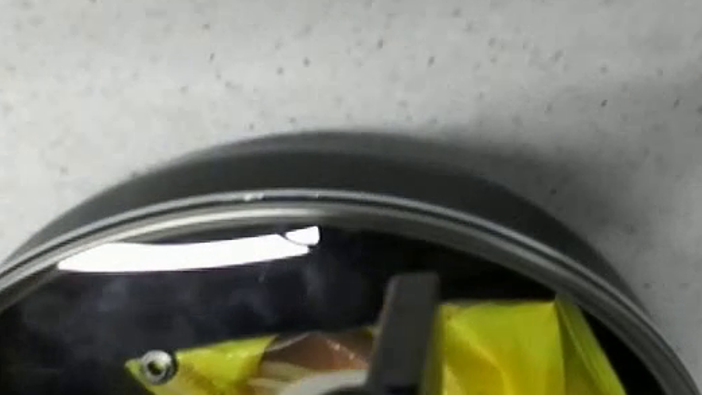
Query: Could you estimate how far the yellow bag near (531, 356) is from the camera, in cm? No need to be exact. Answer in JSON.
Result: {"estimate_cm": 29}
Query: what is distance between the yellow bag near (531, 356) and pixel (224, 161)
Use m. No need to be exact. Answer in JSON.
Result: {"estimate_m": 0.11}
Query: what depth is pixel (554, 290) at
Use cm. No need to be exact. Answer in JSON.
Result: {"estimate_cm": 28}
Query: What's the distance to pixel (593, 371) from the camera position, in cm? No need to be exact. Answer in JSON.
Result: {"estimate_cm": 30}
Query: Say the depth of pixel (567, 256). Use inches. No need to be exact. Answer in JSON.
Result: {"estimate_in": 11}
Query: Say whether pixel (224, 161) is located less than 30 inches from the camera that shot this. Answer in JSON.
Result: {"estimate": true}
